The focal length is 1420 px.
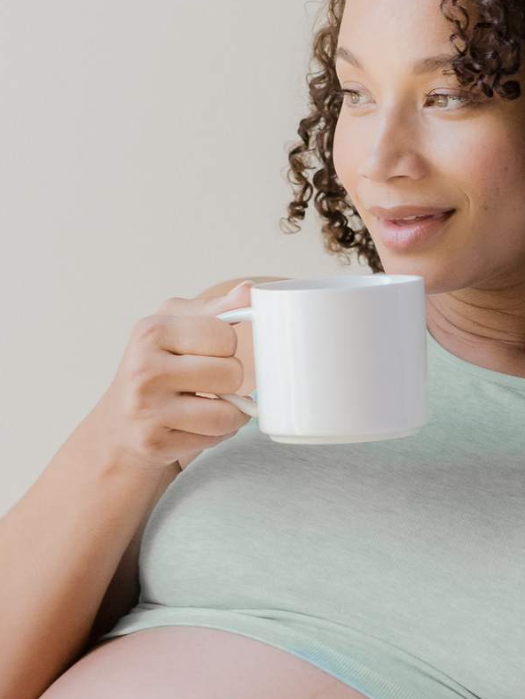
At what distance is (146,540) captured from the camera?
1.13 metres

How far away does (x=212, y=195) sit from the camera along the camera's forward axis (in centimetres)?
156

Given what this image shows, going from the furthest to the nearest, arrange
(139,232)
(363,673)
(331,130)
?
(139,232)
(331,130)
(363,673)

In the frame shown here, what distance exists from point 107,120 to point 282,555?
66cm

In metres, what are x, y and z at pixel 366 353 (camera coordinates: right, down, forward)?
(0.06, 0.00, 0.84)

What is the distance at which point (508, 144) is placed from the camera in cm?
104

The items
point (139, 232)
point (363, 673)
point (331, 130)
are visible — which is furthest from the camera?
point (139, 232)

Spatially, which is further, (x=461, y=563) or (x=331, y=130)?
(x=331, y=130)

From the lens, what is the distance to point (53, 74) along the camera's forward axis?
157cm

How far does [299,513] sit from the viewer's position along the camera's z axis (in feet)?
3.50

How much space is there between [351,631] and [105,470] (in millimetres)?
215

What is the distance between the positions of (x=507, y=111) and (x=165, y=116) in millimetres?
581

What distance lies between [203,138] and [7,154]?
21cm

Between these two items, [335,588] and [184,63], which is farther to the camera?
[184,63]

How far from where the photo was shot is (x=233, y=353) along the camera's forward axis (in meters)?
0.98

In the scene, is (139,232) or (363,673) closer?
(363,673)

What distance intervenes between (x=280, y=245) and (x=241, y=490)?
1.65 ft

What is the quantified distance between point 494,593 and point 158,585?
0.27m

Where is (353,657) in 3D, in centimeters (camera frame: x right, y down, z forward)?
(6, 22, 99)

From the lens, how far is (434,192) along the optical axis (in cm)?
103

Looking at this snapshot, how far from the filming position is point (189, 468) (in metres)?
1.15

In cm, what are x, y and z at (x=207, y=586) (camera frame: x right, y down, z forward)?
(-4, 18, 107)

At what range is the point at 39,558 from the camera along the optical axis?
42.7 inches
